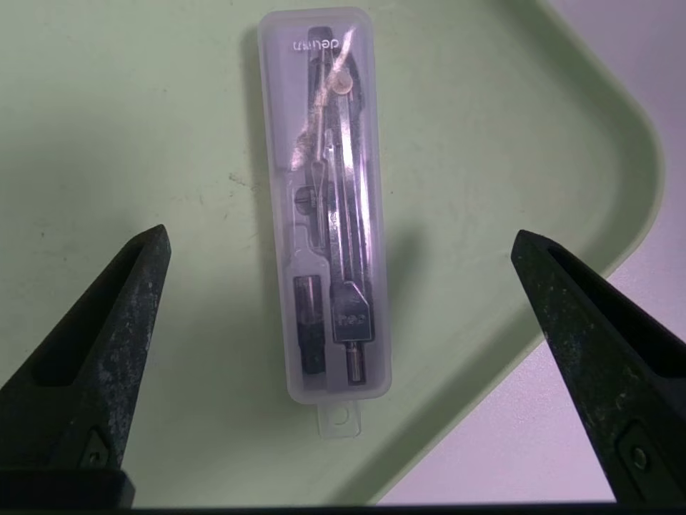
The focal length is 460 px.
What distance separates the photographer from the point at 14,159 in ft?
0.481

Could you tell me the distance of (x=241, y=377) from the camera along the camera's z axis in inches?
6.46

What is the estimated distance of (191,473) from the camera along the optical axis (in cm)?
16.6

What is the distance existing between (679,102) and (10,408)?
21.5 centimetres

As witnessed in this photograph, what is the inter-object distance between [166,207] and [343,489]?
0.403ft

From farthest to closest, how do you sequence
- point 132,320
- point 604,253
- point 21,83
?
1. point 604,253
2. point 21,83
3. point 132,320

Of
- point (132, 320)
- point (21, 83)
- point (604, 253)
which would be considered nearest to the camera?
point (132, 320)

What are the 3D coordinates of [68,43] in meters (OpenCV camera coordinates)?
(-0.091, -0.071, 0.145)

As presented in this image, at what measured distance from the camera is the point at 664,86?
17.1 cm

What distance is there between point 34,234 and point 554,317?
6.34 inches

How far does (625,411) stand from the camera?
83 millimetres

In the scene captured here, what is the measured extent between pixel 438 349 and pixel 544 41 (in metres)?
0.113

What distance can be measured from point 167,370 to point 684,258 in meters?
0.195

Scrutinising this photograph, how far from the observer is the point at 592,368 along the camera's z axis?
0.302ft

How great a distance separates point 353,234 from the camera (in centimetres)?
15.1

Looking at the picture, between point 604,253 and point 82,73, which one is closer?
point 82,73

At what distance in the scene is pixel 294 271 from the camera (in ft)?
0.489

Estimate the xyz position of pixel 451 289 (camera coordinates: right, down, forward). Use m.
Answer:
(0.038, 0.011, 0.169)

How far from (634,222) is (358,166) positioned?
10.5 centimetres

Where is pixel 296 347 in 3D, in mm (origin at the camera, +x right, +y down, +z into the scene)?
(-16, 30, 151)

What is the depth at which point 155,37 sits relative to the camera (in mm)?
148
